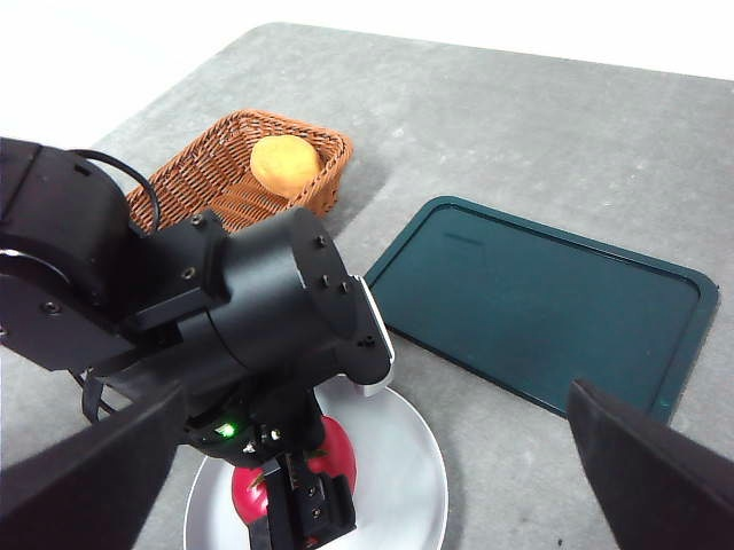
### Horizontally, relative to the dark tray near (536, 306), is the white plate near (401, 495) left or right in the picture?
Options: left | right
left

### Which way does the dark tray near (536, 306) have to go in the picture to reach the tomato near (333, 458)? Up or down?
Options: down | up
down

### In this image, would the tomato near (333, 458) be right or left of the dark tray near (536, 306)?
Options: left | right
left

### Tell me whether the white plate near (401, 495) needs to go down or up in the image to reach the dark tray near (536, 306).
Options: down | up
up

